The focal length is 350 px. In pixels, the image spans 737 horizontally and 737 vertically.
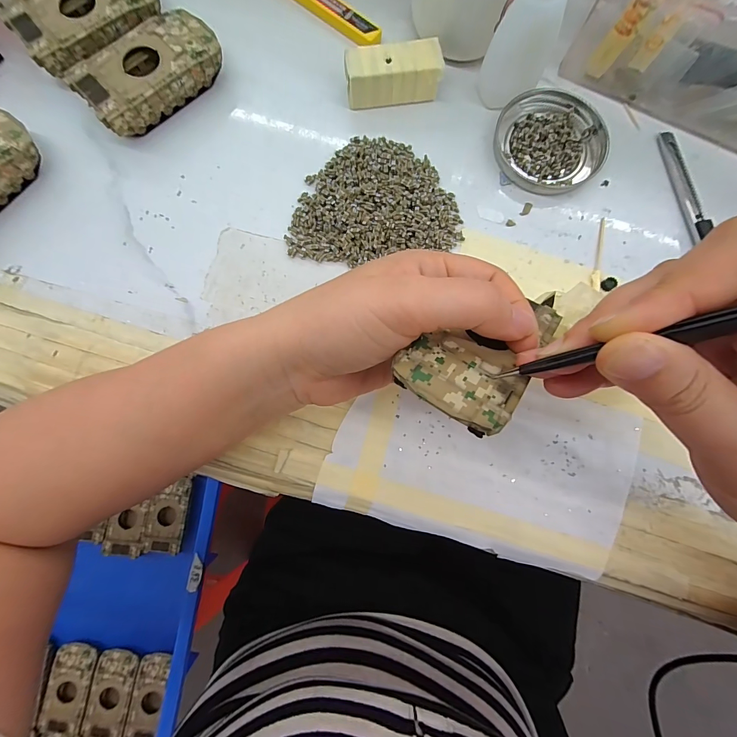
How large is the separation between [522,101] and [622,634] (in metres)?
1.241

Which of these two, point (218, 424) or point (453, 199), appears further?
point (453, 199)

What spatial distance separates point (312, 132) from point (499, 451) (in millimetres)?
260

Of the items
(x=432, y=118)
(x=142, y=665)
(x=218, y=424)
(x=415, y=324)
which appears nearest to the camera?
(x=415, y=324)

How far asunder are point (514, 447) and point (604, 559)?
8.5 centimetres

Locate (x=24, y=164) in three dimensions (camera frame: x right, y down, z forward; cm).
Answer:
(-22.8, -13.5, 23.3)

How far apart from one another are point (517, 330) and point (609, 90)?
266mm

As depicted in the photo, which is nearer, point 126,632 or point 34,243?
point 34,243

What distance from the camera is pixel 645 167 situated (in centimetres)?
26.1

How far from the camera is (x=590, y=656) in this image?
3.031ft

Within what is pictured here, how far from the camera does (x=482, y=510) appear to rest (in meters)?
0.218

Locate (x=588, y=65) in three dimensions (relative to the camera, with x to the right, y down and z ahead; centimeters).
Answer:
(16.2, -22.4, 26.0)

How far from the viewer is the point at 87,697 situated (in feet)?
1.425

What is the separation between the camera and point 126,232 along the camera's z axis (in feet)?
0.797

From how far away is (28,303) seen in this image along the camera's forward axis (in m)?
0.231

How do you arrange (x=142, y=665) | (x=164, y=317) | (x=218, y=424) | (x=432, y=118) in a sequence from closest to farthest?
(x=218, y=424) → (x=164, y=317) → (x=432, y=118) → (x=142, y=665)

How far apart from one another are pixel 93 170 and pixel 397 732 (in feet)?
1.316

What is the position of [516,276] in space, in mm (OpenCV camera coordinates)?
(103, -64, 246)

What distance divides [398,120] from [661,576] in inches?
13.99

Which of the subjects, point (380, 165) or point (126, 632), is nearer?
point (380, 165)

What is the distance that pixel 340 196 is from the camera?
0.790ft

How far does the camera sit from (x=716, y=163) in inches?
10.38

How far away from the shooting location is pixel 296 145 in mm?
255
